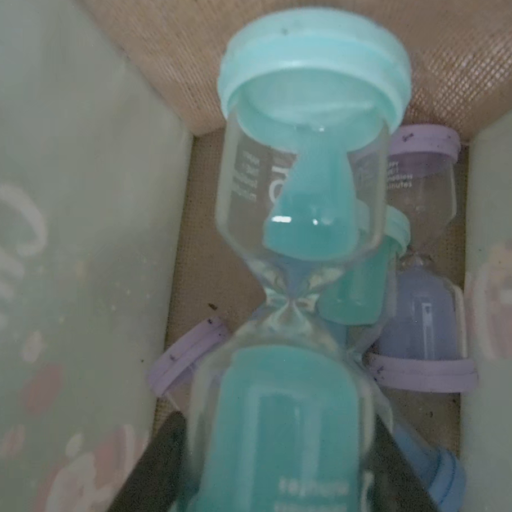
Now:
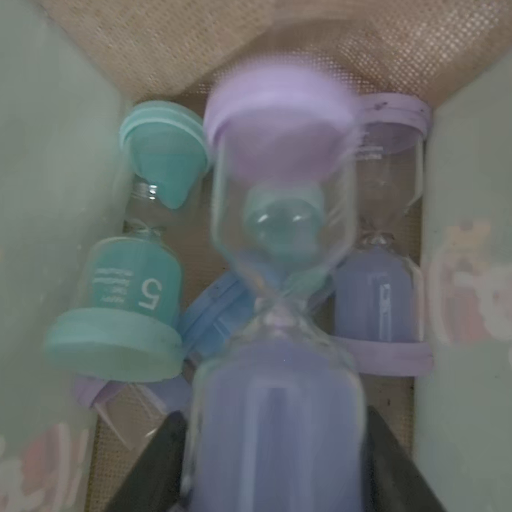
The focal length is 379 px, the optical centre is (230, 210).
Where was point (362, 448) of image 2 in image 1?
on the gripper
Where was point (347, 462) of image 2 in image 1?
moved
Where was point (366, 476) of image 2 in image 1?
on the gripper
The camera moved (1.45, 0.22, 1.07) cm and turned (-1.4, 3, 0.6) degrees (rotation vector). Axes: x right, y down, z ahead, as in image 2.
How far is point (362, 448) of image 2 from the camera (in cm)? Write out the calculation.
Match in image 1: it moves with the camera, so can't triangulate
Depth ≈ 7.2 cm
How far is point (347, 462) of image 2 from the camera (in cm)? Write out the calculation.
Match in image 1: it moved, so can't triangulate
Depth ≈ 6.8 cm
